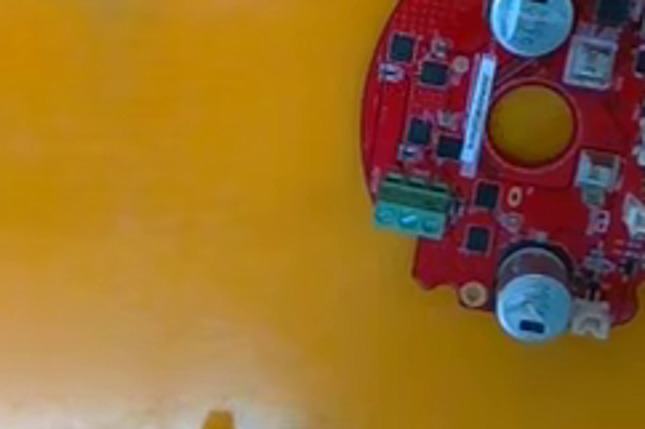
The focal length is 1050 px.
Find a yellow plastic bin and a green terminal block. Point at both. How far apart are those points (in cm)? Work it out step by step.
Yellow plastic bin: pixel (57, 22), depth: about 22.6 cm
Green terminal block: pixel (401, 206), depth: about 22.5 cm
Difference across the image: about 8.4 cm
Depth difference = 22.6 - 22.5 = 0.1 cm
Distance = sqrt(difference across the image^2 + depth difference^2) = sqrt(8.4^2 + 0.1^2) = 8.4 cm
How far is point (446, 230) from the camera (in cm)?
23.5
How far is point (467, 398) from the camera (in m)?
0.257
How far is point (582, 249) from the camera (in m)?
0.232
